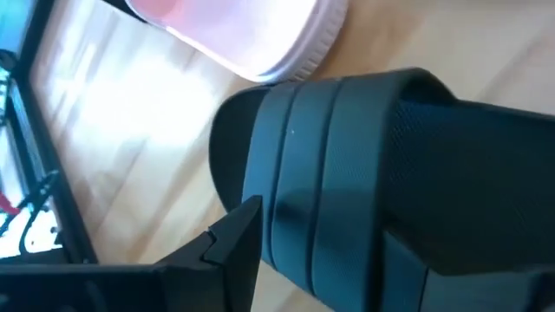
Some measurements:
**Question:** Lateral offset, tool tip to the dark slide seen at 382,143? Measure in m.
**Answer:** right 0.020 m

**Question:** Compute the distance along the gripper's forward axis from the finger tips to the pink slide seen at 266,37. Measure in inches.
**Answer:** 3.4 in

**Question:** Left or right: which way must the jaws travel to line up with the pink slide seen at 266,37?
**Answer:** left

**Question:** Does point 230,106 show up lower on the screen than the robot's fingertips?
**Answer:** no

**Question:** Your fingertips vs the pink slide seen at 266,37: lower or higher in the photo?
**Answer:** lower

